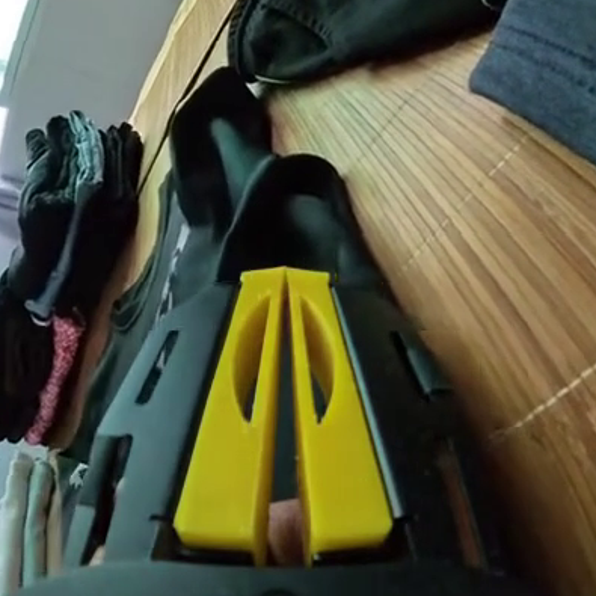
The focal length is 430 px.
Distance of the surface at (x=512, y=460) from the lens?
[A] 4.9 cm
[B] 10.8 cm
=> B
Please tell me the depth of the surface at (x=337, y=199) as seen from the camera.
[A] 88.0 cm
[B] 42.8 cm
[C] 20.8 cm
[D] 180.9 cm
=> C
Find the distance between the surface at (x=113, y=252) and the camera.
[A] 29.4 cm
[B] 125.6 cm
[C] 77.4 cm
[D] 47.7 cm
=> C
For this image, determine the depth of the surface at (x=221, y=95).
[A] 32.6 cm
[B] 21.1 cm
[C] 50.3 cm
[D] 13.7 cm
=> A
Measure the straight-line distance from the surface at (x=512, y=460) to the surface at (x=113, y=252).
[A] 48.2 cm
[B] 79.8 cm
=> B
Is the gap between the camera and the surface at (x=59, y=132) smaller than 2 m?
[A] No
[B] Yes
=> B
